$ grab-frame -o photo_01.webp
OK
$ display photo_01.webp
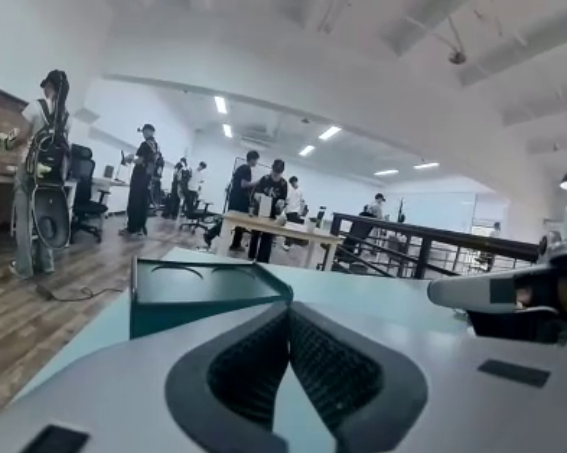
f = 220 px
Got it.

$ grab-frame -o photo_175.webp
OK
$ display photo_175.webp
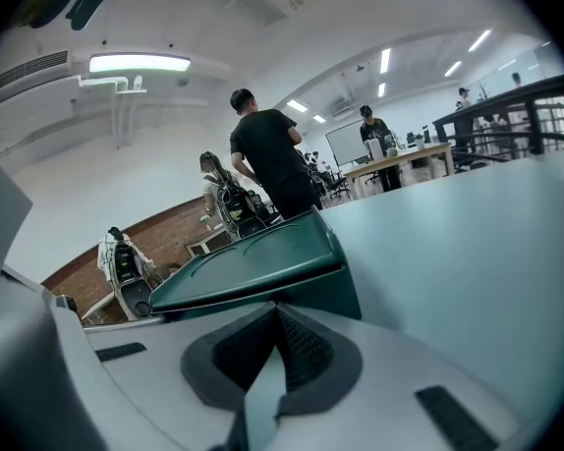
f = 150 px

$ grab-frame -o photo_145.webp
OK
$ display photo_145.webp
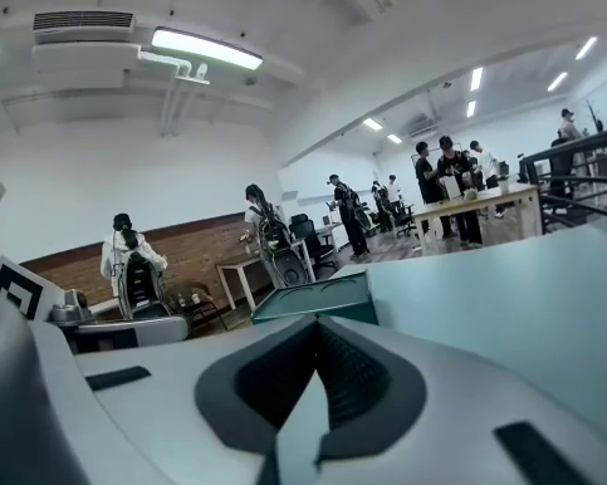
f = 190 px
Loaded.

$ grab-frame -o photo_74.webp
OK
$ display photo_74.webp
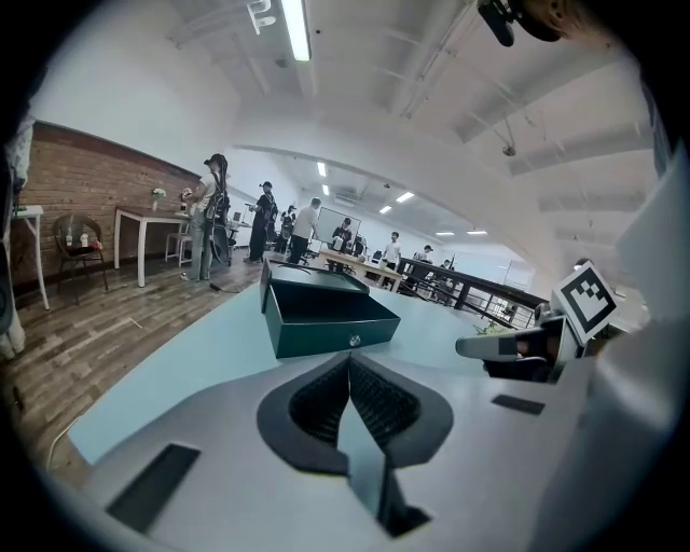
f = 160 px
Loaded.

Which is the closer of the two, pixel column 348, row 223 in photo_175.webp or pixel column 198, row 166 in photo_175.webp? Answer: pixel column 348, row 223 in photo_175.webp
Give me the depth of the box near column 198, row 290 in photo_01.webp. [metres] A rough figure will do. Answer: 0.3 meters
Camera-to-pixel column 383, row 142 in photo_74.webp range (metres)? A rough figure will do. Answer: 2.2 meters
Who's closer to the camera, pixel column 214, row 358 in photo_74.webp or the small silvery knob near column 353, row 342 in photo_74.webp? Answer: pixel column 214, row 358 in photo_74.webp
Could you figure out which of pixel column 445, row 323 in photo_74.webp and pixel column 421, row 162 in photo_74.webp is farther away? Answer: pixel column 421, row 162 in photo_74.webp
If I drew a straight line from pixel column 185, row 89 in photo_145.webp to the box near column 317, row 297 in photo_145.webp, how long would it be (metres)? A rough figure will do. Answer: 2.5 meters
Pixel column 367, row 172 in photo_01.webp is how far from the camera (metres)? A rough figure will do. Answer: 5.4 meters
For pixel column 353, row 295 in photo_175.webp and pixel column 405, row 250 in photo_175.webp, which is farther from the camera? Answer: pixel column 405, row 250 in photo_175.webp
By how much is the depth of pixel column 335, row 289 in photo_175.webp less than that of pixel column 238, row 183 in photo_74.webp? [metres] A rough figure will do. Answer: 2.8 meters
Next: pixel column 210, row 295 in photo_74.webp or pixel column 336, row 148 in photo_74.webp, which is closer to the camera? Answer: pixel column 210, row 295 in photo_74.webp
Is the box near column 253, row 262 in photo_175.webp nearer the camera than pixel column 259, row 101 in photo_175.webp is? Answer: yes
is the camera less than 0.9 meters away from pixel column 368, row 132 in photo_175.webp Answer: no
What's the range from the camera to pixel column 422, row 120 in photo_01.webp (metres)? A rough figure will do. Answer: 2.7 meters
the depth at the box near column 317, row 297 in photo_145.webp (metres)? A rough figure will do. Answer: 0.4 meters
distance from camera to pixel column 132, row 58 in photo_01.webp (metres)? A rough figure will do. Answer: 2.0 meters
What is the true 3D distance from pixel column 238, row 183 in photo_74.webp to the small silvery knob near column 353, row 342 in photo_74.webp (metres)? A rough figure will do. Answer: 4.1 meters
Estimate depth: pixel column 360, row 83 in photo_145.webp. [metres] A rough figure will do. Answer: 2.0 meters
